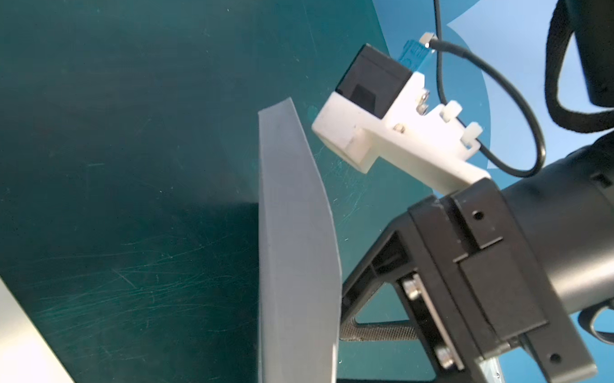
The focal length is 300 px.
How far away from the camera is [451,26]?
0.436m

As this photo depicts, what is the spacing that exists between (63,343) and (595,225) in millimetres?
225

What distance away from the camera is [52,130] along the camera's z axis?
0.532 ft

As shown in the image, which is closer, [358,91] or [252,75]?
[358,91]

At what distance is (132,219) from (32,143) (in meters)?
0.051

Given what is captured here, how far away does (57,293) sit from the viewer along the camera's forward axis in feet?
0.474

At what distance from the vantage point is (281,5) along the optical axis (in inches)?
12.19

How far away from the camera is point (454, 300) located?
0.332 feet

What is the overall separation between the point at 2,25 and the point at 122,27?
0.053 meters

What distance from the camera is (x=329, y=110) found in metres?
0.148

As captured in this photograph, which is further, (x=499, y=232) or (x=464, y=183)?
(x=464, y=183)

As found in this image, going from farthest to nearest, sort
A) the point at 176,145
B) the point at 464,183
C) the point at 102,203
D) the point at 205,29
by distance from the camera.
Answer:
the point at 205,29 → the point at 176,145 → the point at 102,203 → the point at 464,183

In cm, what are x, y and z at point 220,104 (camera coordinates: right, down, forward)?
(-6.1, -5.6, 23.4)

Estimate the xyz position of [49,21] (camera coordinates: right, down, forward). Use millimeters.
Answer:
(-128, -78, 175)

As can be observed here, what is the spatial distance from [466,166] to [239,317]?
0.536 ft

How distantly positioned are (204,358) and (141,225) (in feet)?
0.270

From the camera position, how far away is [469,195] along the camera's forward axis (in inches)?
4.45

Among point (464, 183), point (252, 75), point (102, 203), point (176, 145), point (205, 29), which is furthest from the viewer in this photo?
point (252, 75)

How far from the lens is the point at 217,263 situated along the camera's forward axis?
201 mm

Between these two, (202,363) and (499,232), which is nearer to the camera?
(499,232)

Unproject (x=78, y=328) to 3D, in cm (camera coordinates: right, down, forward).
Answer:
(-10.8, 6.1, 14.5)

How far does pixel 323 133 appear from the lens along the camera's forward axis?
5.78 inches

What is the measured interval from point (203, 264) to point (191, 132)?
8.2cm
